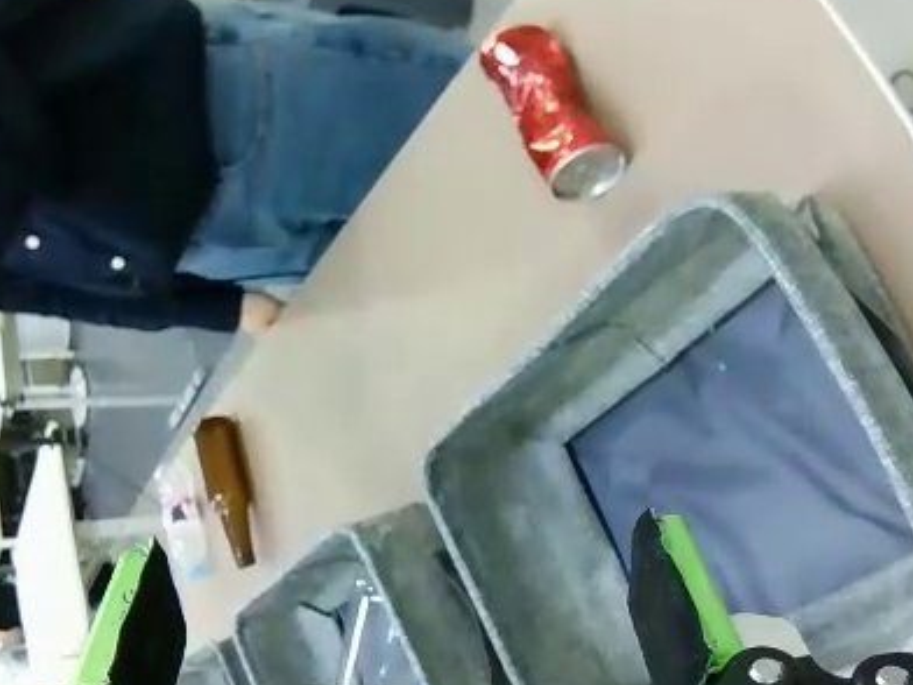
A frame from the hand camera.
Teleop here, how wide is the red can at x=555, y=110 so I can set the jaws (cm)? 5.1 centimeters
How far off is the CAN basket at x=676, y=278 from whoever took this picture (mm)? 424 millimeters
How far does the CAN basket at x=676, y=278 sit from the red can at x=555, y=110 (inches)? 6.0 inches
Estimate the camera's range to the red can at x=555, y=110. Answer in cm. 51.6 centimeters
